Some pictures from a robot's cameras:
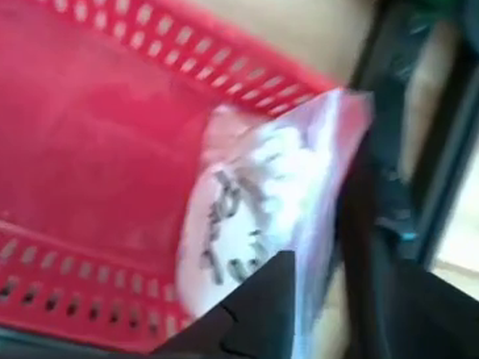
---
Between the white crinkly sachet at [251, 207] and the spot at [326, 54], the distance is 4.2 inches.
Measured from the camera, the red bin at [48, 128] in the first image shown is 7.2 inches away.
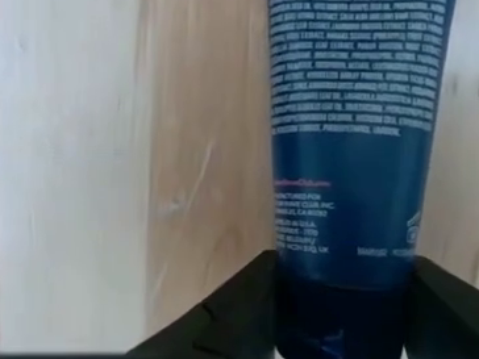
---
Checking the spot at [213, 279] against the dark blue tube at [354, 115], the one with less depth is the dark blue tube at [354, 115].
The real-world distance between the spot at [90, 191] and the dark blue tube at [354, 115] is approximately 3.0 inches.
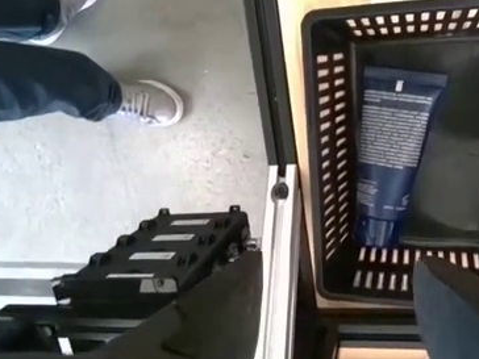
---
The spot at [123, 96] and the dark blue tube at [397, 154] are 40.7 inches apart.
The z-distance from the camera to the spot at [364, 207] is 9.7 inches.
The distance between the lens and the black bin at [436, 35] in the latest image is 8.7 inches.
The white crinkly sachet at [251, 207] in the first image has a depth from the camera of 5.3 inches.
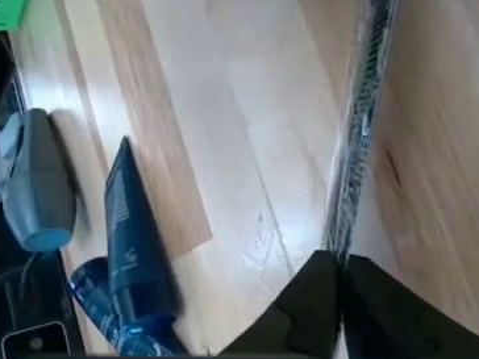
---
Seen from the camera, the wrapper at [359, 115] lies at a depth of 4.5 inches.
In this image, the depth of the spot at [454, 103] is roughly 3.8 inches.
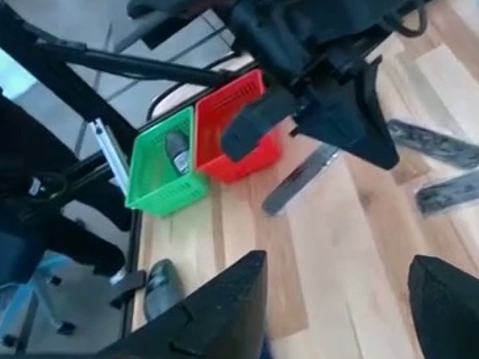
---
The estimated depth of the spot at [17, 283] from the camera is 69.4 inches.
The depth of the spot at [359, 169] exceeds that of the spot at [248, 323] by 15.9 inches.
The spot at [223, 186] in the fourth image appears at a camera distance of 7.0 inches.
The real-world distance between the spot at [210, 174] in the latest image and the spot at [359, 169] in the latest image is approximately 7.9 inches.
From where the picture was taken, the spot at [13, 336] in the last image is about 84.5 inches away.
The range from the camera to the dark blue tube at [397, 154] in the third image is 9.1 inches.
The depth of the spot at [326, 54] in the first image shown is 8.1 inches.
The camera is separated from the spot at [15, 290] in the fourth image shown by 14.5 inches.
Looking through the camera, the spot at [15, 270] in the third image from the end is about 64.3 inches away.
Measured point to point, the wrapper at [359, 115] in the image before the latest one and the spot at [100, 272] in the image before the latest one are 7.5 inches apart.
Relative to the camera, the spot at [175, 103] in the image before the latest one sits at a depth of 8.0 inches.
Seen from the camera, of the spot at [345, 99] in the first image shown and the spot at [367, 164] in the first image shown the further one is the spot at [367, 164] in the first image shown.
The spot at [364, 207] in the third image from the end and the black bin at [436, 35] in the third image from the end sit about 4.0 inches from each other.
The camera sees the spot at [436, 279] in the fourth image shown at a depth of 4.1 inches.
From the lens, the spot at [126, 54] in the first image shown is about 7.3 inches away.
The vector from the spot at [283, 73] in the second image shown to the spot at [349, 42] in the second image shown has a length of 0.6 inches.
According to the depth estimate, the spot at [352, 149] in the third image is 10.1 inches from the camera.
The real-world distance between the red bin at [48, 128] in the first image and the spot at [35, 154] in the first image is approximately 0.5 inches.
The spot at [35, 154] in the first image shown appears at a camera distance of 7.2 inches.
